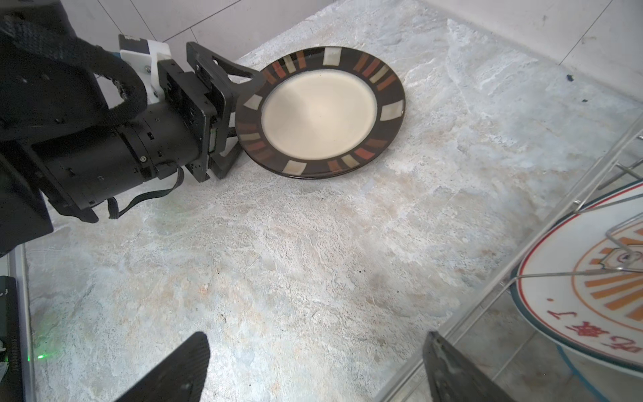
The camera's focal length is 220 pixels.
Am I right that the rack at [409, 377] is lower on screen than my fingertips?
yes
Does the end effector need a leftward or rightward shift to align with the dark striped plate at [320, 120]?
right
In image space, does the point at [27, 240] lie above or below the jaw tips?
above
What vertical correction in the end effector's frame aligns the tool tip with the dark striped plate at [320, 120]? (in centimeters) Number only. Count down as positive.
-5.9
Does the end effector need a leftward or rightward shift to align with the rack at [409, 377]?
right
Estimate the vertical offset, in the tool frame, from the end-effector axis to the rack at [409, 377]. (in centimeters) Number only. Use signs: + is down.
11.1
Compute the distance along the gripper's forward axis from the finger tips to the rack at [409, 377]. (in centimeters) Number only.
5.0
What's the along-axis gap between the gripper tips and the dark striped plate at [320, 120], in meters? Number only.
0.257
